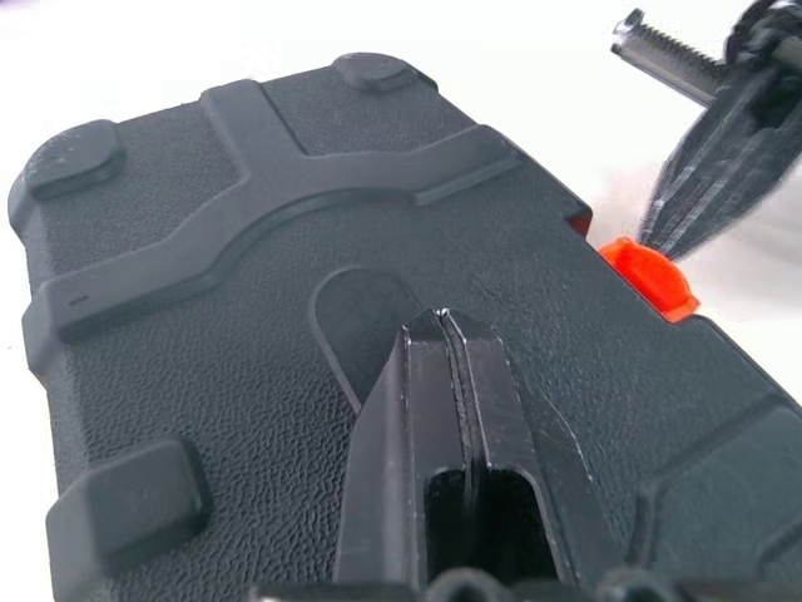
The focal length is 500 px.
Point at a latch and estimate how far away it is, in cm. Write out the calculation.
Position in the image: (648, 279)
Edges: (616, 239), (692, 314)
Apparent size = sqrt((692 - 616)**2 + (314 - 239)**2) = 107 px
Actual size ~ 2.7 cm
Distance from the camera = focal length * actual size / apparent size = 500 * 2.7 / 107 = 12.6 cm
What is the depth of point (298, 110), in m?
0.18
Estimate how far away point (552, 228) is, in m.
0.14
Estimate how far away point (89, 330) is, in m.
0.12
